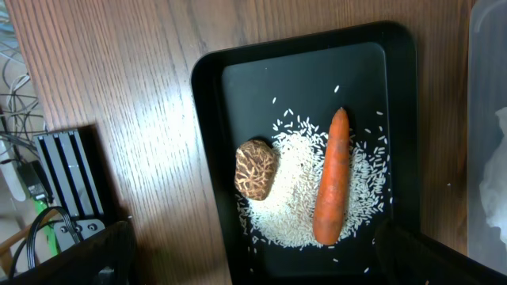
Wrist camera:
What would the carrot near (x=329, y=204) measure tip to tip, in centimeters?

13.1 centimeters

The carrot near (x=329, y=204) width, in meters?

0.024 meters

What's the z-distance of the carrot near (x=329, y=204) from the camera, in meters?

0.249 meters

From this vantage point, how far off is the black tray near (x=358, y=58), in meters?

0.237 meters

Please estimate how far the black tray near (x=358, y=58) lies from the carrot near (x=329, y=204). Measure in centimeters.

14.1 centimeters

